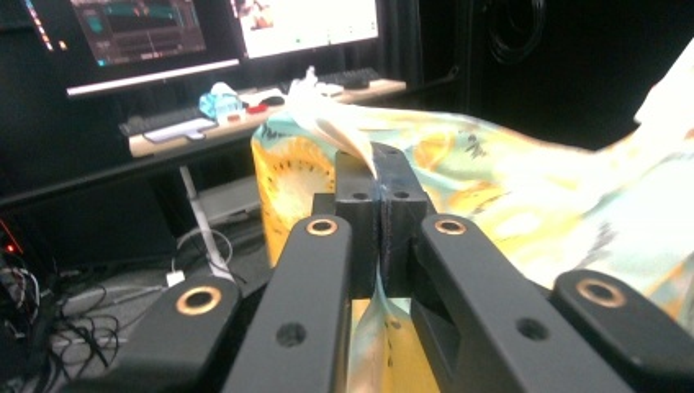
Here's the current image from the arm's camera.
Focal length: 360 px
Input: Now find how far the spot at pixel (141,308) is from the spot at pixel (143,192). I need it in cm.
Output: 49.3 centimetres.
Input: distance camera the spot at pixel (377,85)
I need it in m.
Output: 1.406 metres.
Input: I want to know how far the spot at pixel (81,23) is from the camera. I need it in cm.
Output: 114.4 centimetres.
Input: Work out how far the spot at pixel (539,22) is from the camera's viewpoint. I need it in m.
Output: 1.183 metres.
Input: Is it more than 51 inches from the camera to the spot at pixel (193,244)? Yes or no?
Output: Yes.
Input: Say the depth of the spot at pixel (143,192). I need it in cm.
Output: 148.6 centimetres.
